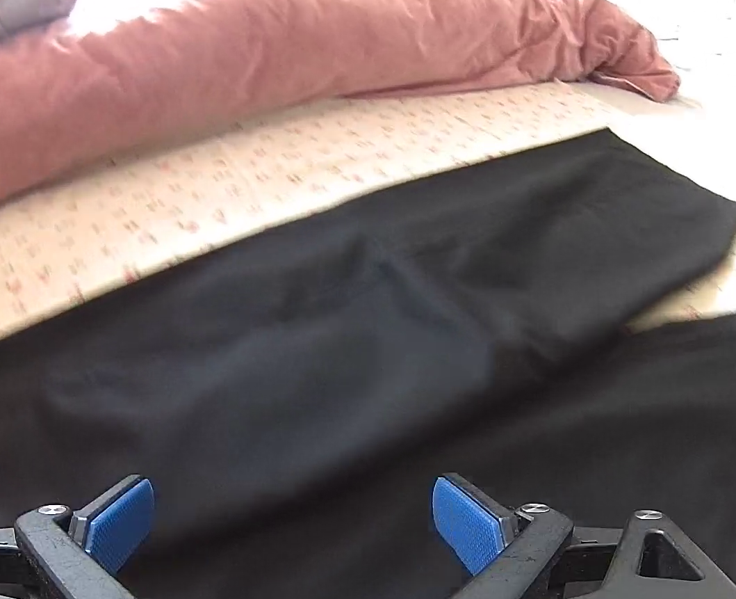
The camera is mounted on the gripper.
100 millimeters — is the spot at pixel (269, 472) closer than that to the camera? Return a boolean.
False

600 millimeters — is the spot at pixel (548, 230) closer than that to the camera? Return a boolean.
True

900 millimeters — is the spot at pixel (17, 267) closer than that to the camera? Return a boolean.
True

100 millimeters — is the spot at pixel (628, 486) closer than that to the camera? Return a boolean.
False

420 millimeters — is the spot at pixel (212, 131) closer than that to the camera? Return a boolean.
False

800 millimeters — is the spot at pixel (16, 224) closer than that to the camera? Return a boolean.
True

